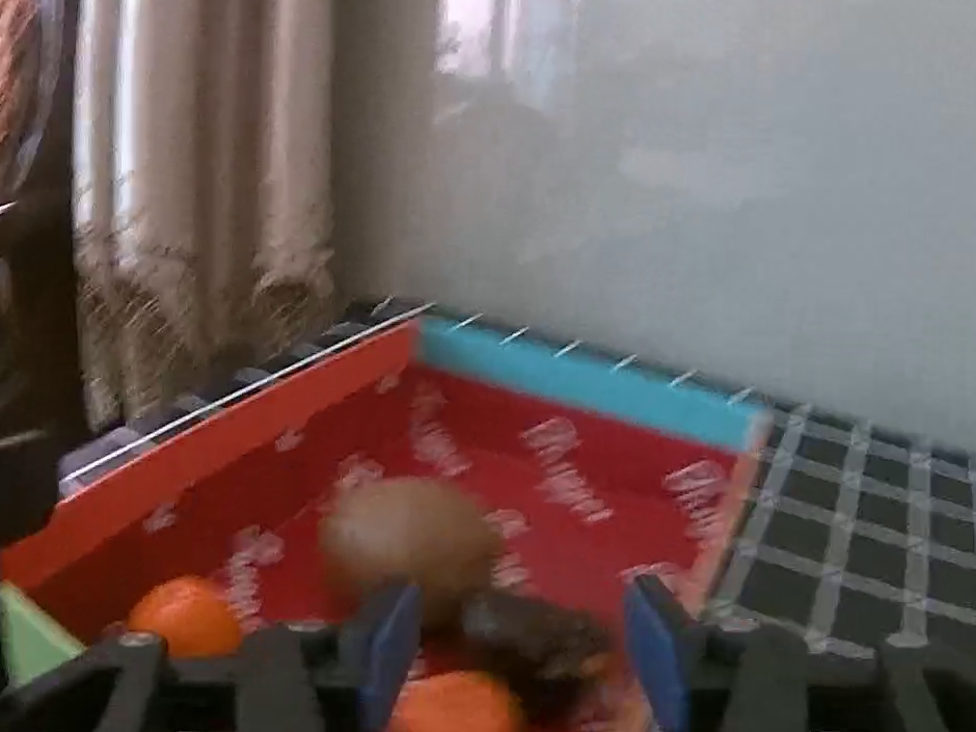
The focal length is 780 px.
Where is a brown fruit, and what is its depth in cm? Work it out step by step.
Location: (423, 532)
Edges: (324, 517), (491, 574)
Span in pixels = sqrt((491 - 324)^2 + (574 - 517)^2) = 176 px
True span ≈ 5.7 cm
Depth = focal length * true span / span in pixels = 780 * 5.7 / 176 = 25.3 cm
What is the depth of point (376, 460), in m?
0.341
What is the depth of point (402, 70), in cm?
53.7
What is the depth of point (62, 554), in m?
0.189
